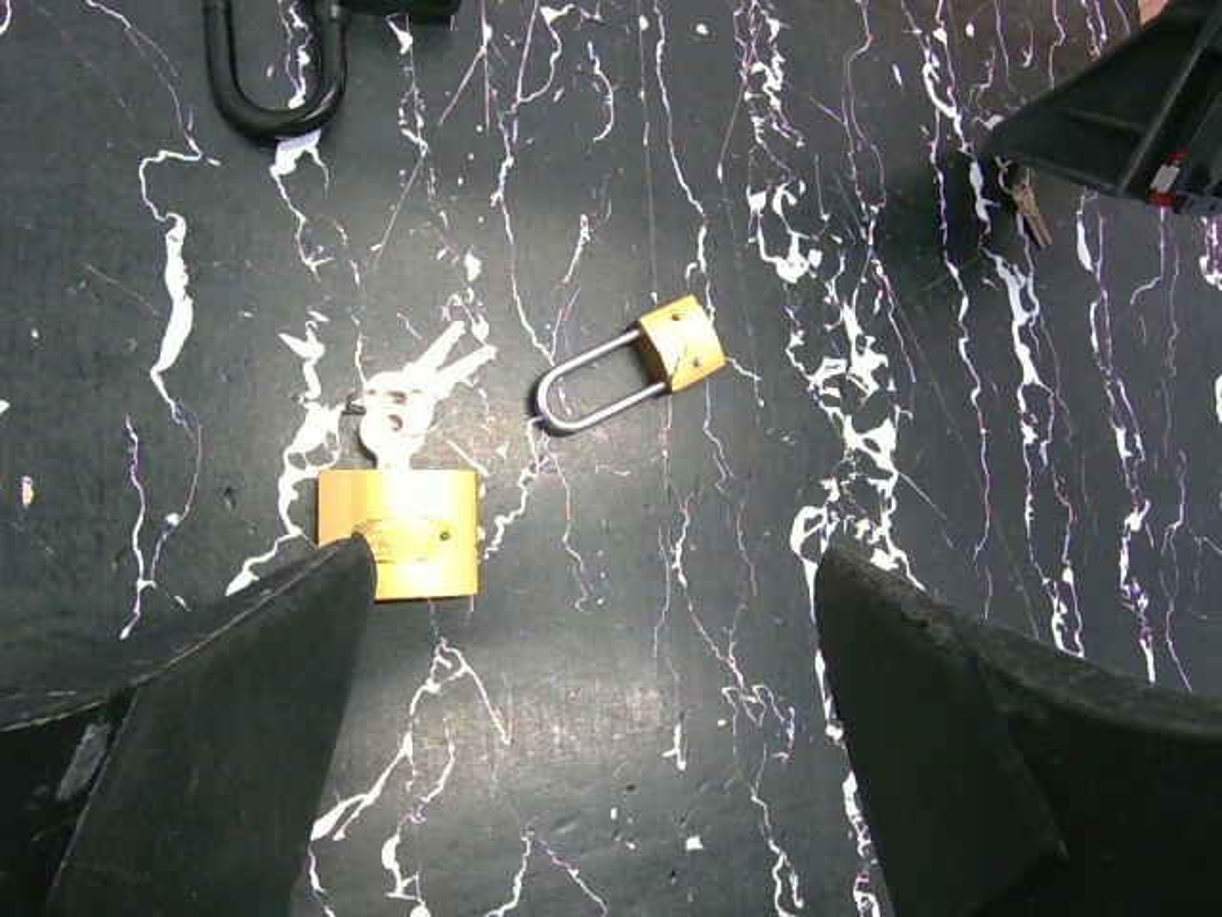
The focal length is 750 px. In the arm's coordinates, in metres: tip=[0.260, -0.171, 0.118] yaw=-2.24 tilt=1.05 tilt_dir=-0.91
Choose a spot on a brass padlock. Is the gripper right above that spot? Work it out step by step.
Brass padlock: pixel (417, 524)
Going straight down, the gripper lands at: (480, 558)
Error right in the picture ≈ -0.019 m
Error up in the picture ≈ 0.010 m
Picture right, in the arm's axes = (cos(yaw), sin(yaw)) = (cos(-2.24), sin(-2.24)) = (-0.620, -0.784)
Picture up, in the arm's axes = (-sin(yaw), cos(yaw)) = (0.784, -0.620)
Move = error right · picture right + error up · picture up = -0.019 · (-0.620, -0.784) + 0.010 · (0.784, -0.620) = (0.020, 0.009) m
New position = tip + move = (0.260, -0.171) + (0.020, 0.009) = (0.280, -0.162) m
Length of the move = √(0.020² + 0.009²) = 0.022 m
Lined up (within 0.02 m)? 0.022 ≥ 0.02, so no
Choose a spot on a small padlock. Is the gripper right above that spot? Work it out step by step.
Small padlock: pixel (676, 342)
Going straight down, the gripper lands at: (480, 558)
Error right in the picture ≈ 0.070 m
Error up in the picture ≈ 0.077 m
Picture right, in the arm's axes = (cos(yaw), sin(yaw)) = (cos(-2.24), sin(-2.24)) = (-0.620, -0.784)
Picture up, in the arm's axes = (-sin(yaw), cos(yaw)) = (0.784, -0.620)
Move = error right · picture right + error up · picture up = 0.070 · (-0.620, -0.784) + 0.077 · (0.784, -0.620) = (0.017, -0.103) m
New position = tip + move = (0.260, -0.171) + (0.017, -0.103) = (0.277, -0.274) m
Length of the move = √(0.017² + (-0.103)²) = 0.104 m
Lined up (within 0.02 m)? 0.104 ≥ 0.02, so no
